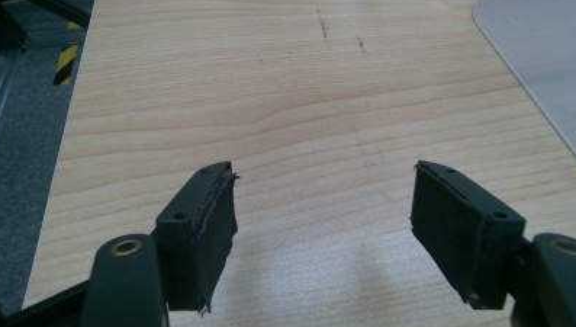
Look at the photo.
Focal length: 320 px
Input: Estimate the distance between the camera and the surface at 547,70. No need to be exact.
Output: 18 centimeters
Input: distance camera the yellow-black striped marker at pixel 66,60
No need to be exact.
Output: 115 centimeters
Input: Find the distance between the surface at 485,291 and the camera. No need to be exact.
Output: 7 centimeters
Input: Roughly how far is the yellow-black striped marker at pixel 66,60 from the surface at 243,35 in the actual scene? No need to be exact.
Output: 126 centimeters
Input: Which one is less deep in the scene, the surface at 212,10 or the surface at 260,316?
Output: the surface at 260,316
